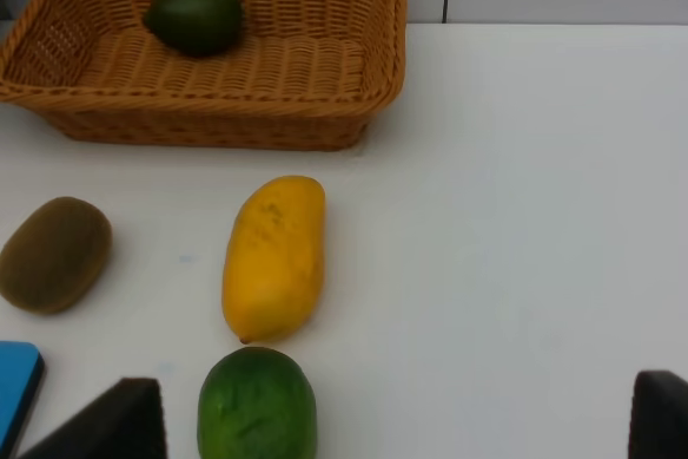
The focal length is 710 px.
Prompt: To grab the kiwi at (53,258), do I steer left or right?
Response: left

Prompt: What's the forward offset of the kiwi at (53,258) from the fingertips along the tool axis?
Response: 290 millimetres

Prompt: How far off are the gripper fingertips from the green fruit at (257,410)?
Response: 223 millimetres

